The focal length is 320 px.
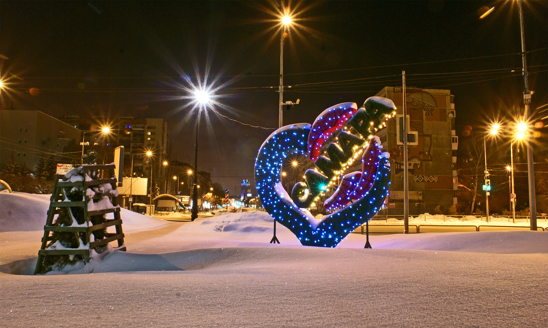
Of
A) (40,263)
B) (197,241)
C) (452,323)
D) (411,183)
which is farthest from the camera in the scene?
(411,183)

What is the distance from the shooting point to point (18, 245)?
960 centimetres

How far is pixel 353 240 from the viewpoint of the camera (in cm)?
1260

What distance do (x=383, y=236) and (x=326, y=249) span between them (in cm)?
683

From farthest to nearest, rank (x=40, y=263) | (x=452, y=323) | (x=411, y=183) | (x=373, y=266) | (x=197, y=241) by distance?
(x=411, y=183) → (x=197, y=241) → (x=40, y=263) → (x=373, y=266) → (x=452, y=323)

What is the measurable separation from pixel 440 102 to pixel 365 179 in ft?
174

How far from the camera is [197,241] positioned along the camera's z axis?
447 inches

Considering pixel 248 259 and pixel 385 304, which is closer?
pixel 385 304

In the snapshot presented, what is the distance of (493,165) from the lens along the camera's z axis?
5291 centimetres

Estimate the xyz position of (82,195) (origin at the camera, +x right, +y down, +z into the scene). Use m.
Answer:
(-4.16, 0.67, 6.95)

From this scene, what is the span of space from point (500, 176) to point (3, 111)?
98942 millimetres

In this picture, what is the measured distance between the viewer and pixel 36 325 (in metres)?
3.09

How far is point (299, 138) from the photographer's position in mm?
10531

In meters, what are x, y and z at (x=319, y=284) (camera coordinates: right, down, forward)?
(0.60, 1.60, 4.25)

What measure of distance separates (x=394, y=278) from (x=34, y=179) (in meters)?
54.5

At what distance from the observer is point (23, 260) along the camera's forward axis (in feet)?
23.3

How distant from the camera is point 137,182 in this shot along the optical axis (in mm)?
41812

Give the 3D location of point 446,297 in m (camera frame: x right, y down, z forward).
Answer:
(2.03, 1.57, 3.77)

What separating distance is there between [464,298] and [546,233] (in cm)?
826

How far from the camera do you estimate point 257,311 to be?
3.38 meters

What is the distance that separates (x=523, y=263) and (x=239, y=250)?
548cm

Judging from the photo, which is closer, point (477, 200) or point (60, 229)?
point (60, 229)
